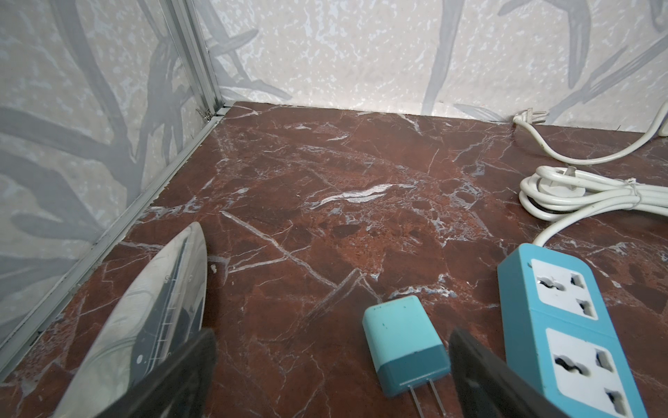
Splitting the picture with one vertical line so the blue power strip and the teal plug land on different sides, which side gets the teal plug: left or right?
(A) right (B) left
(B) left
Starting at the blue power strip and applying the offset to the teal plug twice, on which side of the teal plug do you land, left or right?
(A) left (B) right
(A) left
